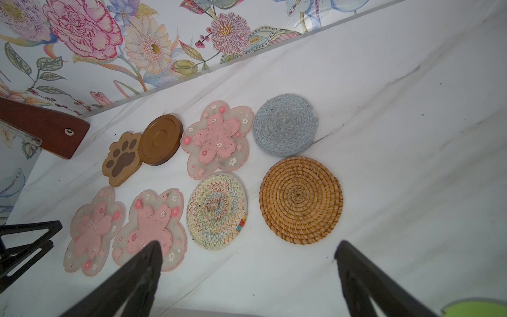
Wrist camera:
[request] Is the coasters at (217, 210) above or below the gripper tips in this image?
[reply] Above
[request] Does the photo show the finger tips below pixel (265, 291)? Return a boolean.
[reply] False
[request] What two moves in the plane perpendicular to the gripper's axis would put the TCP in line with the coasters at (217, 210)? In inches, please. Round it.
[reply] 2 in left, then 4 in down
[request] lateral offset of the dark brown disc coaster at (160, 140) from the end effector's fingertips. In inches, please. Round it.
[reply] 7 in left
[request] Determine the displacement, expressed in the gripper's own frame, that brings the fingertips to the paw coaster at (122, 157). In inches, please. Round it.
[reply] 11 in left, then 4 in down, then 12 in forward
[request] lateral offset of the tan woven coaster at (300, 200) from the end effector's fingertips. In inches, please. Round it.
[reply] 3 in right
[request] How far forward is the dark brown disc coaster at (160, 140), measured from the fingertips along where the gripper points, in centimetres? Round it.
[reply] Around 29 cm
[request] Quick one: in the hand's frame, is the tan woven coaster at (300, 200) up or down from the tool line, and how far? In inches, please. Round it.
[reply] 3 in down
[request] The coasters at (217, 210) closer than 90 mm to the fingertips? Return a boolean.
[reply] False
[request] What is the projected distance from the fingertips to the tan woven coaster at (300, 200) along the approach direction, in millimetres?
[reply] Around 119 mm
